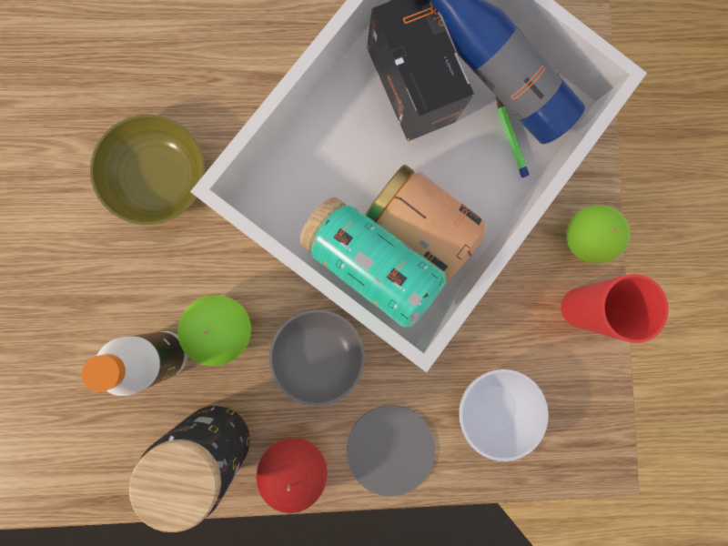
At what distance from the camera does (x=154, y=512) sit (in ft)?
1.366

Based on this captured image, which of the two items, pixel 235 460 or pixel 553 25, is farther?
pixel 553 25

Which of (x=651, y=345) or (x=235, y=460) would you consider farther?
(x=651, y=345)

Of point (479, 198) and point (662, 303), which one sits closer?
point (662, 303)

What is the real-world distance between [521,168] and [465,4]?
192 millimetres

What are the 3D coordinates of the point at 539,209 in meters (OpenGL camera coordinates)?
(0.183, 0.066, -0.529)

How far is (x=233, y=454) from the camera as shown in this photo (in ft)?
1.568

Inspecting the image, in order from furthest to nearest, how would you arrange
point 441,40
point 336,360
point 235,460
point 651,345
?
point 651,345 > point 336,360 > point 441,40 > point 235,460

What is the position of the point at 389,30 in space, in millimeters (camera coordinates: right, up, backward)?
(27, 250, -521)

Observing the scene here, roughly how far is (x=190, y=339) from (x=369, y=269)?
0.196 m

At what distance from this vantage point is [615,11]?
1.607 meters

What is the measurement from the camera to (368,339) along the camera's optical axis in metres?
0.585

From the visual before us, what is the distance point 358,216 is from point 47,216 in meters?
0.360

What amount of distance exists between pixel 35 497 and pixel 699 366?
5.609 ft

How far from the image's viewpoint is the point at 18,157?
22.62 inches

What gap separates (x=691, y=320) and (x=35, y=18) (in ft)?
5.745

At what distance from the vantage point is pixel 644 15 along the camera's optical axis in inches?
63.47

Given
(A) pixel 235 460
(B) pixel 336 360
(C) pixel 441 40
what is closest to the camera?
(A) pixel 235 460

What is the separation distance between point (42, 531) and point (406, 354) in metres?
1.031

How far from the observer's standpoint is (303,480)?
506 millimetres

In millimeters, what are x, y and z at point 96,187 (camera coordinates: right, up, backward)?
(-288, 92, -546)

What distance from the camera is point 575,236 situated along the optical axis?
1.853ft

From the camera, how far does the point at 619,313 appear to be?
56.1cm
